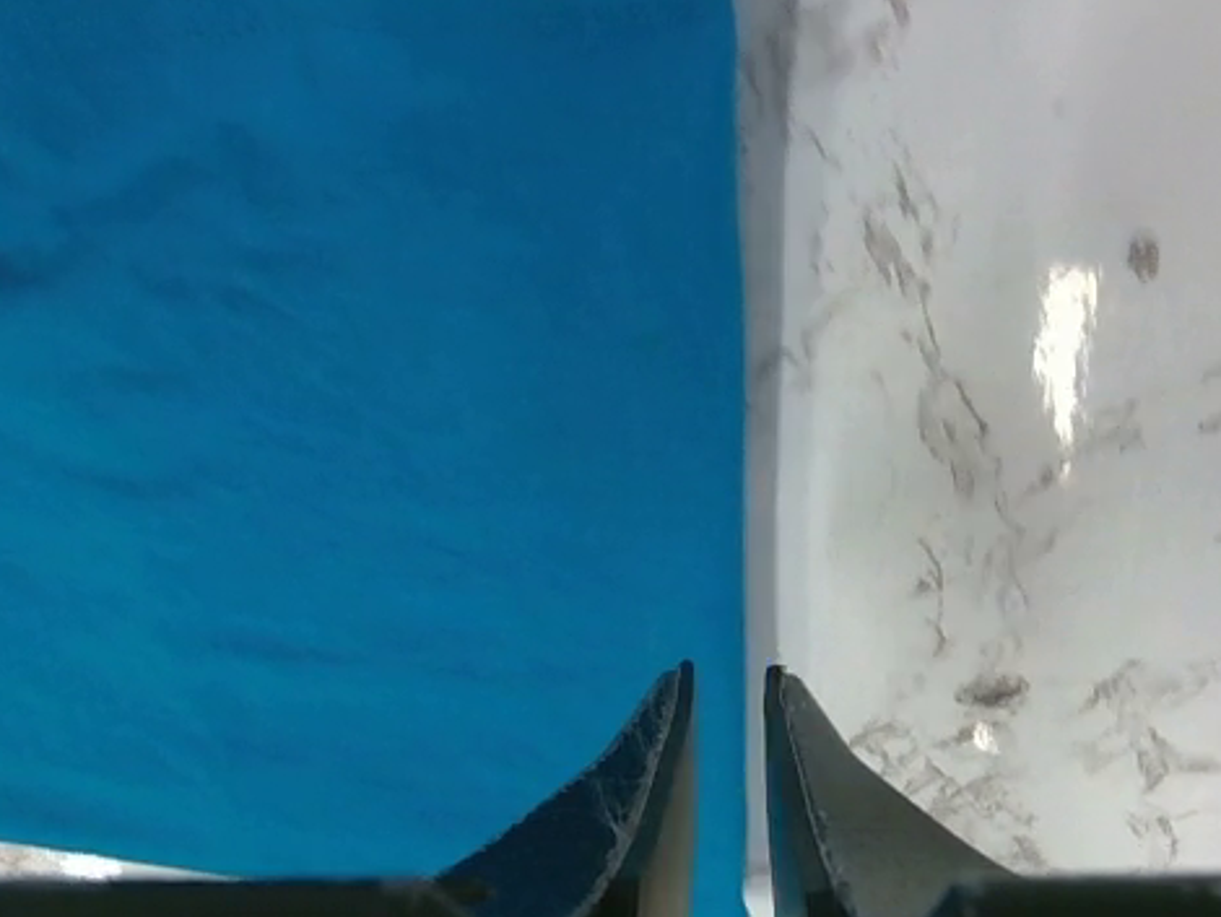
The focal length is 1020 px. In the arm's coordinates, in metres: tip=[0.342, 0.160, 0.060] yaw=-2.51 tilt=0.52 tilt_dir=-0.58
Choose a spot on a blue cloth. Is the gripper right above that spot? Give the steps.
Blue cloth: pixel (333, 403)
Where the gripper would land: (780, 569)
Error right in the image ≈ -0.082 m
Error up in the image ≈ 0.032 m
Image right, in the arm's axes = (cos(yaw), sin(yaw)) = (cos(-2.51), sin(-2.51)) = (-0.807, -0.590)
Image up, in the arm's axes = (-sin(yaw), cos(yaw)) = (0.590, -0.807)
Move = error right · image right + error up · image up = -0.082 · (-0.807, -0.590) + 0.032 · (0.590, -0.807) = (0.085, 0.023) m
New position = tip + move = (0.342, 0.160) + (0.085, 0.023) = (0.427, 0.183) m
Length of the move = √(0.085² + 0.023²) = 0.088 m
Lined up (within 0.02 m)? 0.088 ≥ 0.02, so no
